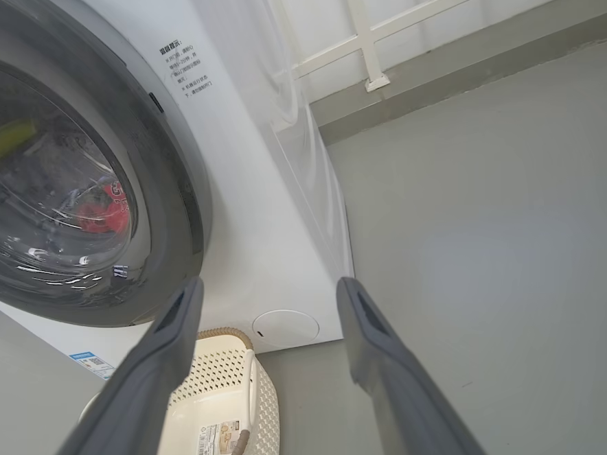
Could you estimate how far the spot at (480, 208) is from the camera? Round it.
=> 66 centimeters.
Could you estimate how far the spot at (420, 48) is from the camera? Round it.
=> 110 centimeters.
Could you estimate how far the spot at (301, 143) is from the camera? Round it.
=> 48 centimeters.
